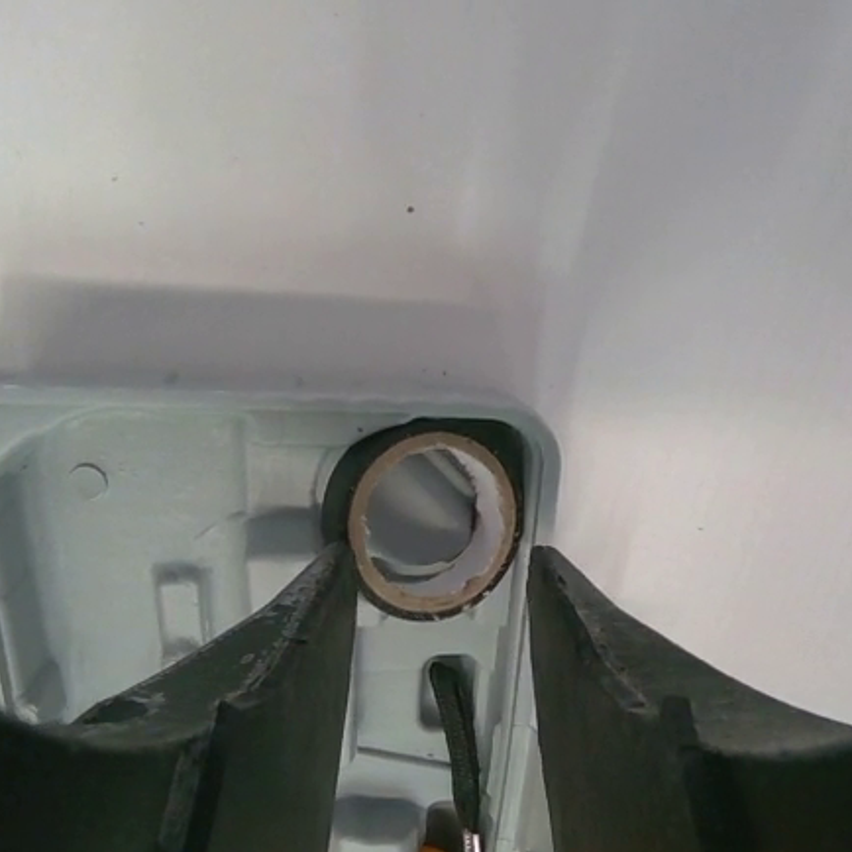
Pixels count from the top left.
forward distance from the fingertips along the tool axis to the grey moulded plastic case at (x=14, y=421) = 2.4 centimetres
lateral correction for the grey moulded plastic case at (x=14, y=421) = left 8.6 centimetres
